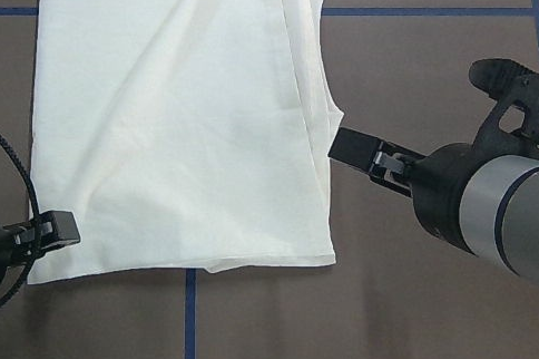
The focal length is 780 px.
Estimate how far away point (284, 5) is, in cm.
89.6
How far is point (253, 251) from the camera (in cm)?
78.1
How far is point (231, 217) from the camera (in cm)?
79.5
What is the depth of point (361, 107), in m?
0.858
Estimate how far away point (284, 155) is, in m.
0.828
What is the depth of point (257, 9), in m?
0.896
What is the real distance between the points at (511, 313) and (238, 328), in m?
0.276
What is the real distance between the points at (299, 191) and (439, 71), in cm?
21.8
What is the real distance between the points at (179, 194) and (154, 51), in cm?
16.2
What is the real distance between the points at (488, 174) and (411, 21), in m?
0.415
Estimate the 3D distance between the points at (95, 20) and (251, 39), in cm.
17.6
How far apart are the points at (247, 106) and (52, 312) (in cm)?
29.6
